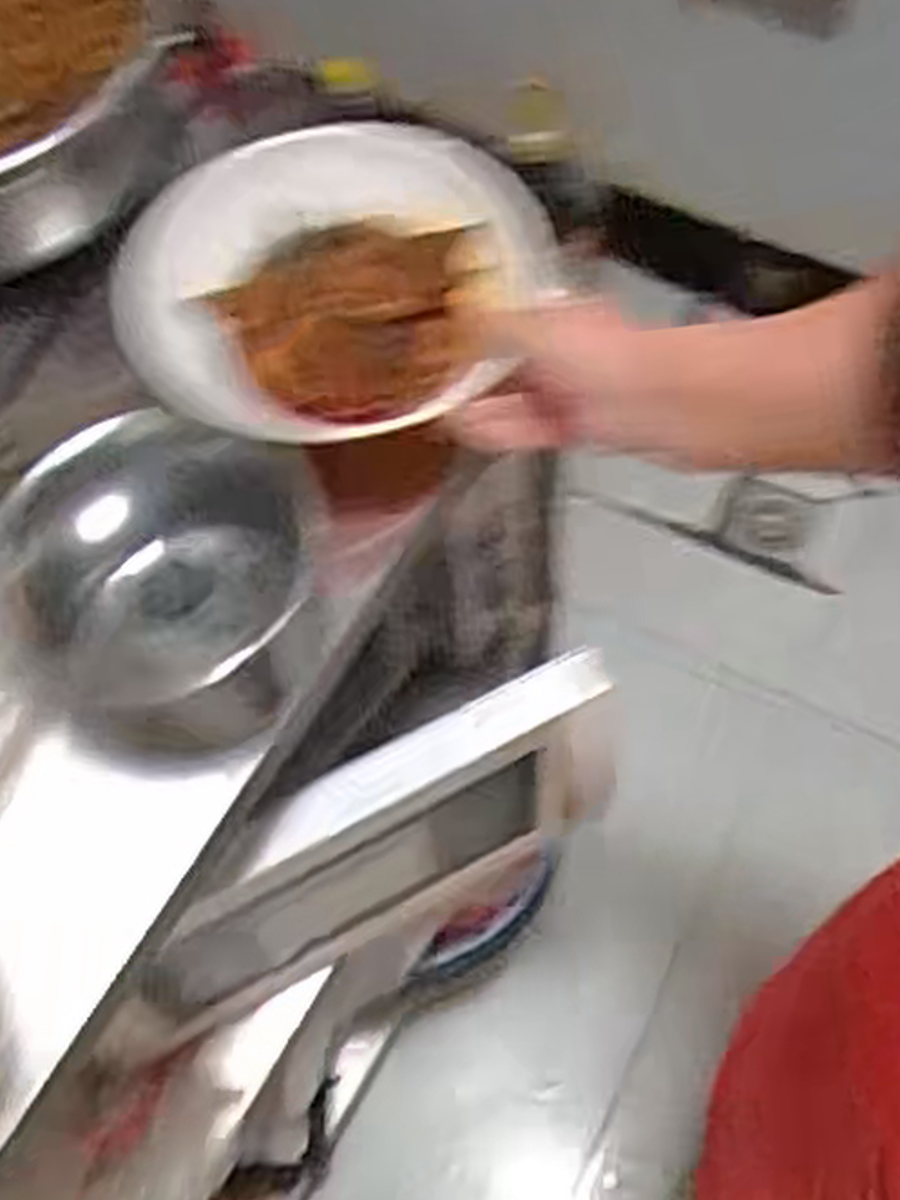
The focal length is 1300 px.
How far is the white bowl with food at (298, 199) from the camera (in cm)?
63.3
